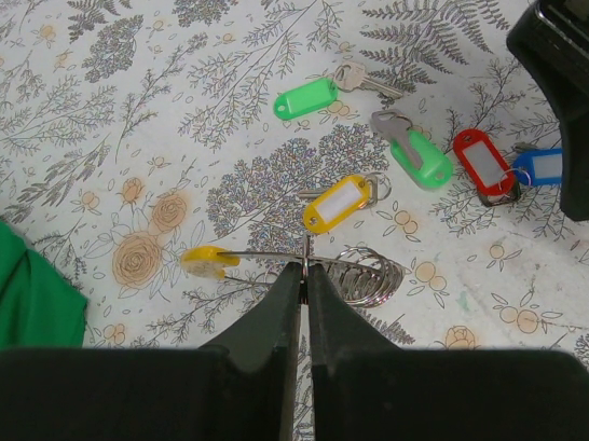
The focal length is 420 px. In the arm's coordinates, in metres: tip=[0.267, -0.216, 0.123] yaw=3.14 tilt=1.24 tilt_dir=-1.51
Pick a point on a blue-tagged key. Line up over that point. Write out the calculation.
Blue-tagged key: pixel (537, 167)
Where the gripper would land: (343, 313)
Offset right in the picture ≈ 0.122 m
Offset up in the picture ≈ 0.081 m
Picture right, in the arm's axes = (cos(yaw), sin(yaw)) = (cos(3.14), sin(3.14)) = (-1.000, 0.002)
Picture up, in the arm's axes = (-sin(yaw), cos(yaw)) = (-0.002, -1.000)
Move = offset right * picture right + offset up * picture up = 0.122 * (-1.000, 0.002) + 0.081 * (-0.002, -1.000) = (-0.122, -0.081) m
New position = tip + move = (0.267, -0.216) + (-0.122, -0.081) = (0.145, -0.297) m
Distance to move = sqrt((-0.122)^2 + (-0.081)^2) = 0.146 m
Lined up before moving (within 0.02 m)? 0.146 >= 0.02, so no
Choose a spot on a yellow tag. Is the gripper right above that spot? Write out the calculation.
Yellow tag: pixel (350, 194)
Where the gripper would land: (343, 313)
Offset right in the picture ≈ 0.008 m
Offset up in the picture ≈ 0.073 m
Picture right, in the arm's axes = (cos(yaw), sin(yaw)) = (cos(3.14), sin(3.14)) = (-1.000, 0.002)
Picture up, in the arm's axes = (-sin(yaw), cos(yaw)) = (-0.002, -1.000)
Move = offset right * picture right + offset up * picture up = 0.008 * (-1.000, 0.002) + 0.073 * (-0.002, -1.000) = (-0.008, -0.073) m
New position = tip + move = (0.267, -0.216) + (-0.008, -0.073) = (0.259, -0.289) m
Distance to move = sqrt((-0.008)^2 + (-0.073)^2) = 0.073 m
Lined up (within 0.02 m)? 0.073 >= 0.02, so no
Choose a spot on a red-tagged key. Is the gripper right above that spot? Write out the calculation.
Red-tagged key: pixel (477, 153)
Where the gripper would land: (343, 313)
Offset right in the picture ≈ 0.089 m
Offset up in the picture ≈ 0.094 m
Picture right, in the arm's axes = (cos(yaw), sin(yaw)) = (cos(3.14), sin(3.14)) = (-1.000, 0.002)
Picture up, in the arm's axes = (-sin(yaw), cos(yaw)) = (-0.002, -1.000)
Move = offset right * picture right + offset up * picture up = 0.089 * (-1.000, 0.002) + 0.094 * (-0.002, -1.000) = (-0.089, -0.094) m
New position = tip + move = (0.267, -0.216) + (-0.089, -0.094) = (0.178, -0.310) m
Distance to move = sqrt((-0.089)^2 + (-0.094)^2) = 0.129 m
Lined up (within 0.02 m)? 0.129 >= 0.02, so no
